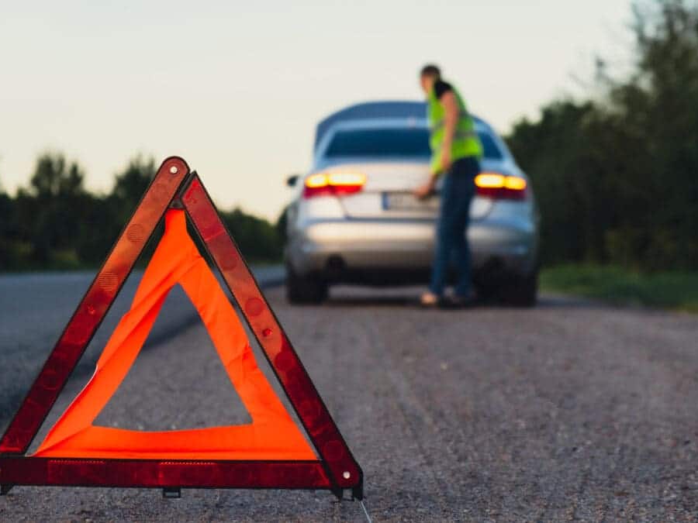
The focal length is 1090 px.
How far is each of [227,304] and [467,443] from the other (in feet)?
5.03

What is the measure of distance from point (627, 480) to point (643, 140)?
94.4 feet

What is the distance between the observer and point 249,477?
9.47ft

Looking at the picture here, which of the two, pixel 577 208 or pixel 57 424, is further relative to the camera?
pixel 577 208

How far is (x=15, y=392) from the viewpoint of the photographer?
533 cm

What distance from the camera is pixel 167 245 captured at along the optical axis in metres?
3.06

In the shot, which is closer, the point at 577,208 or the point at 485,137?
the point at 485,137

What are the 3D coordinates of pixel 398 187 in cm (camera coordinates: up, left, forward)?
(66, -43, 960)

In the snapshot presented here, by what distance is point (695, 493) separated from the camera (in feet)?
11.4

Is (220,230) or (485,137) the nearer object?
(220,230)

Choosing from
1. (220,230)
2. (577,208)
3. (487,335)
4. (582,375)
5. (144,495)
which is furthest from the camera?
(577,208)

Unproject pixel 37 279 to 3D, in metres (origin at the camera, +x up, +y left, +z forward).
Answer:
(-0.27, 4.77, 16.80)

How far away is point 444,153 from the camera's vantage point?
30.6ft

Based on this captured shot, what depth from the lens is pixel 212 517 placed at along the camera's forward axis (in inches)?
124

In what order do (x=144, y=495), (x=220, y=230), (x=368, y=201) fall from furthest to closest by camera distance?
(x=368, y=201), (x=144, y=495), (x=220, y=230)

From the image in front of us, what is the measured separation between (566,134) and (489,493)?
2115 inches

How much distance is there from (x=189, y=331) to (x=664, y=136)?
63.5ft

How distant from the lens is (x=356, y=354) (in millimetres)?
6934

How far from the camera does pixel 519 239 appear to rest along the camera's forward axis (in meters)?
9.68

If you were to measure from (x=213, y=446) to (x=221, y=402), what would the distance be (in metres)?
2.22

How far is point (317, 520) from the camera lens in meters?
3.14

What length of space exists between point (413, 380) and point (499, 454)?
72.2 inches

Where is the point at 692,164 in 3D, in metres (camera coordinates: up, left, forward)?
(2.01, -7.13, 22.54)
